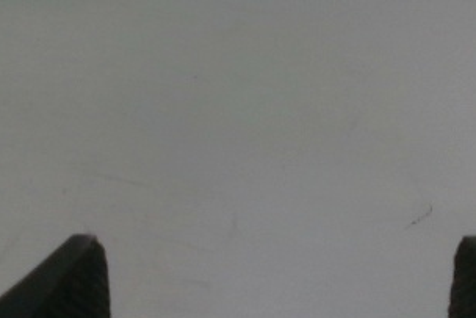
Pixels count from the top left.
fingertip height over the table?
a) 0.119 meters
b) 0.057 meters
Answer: a)
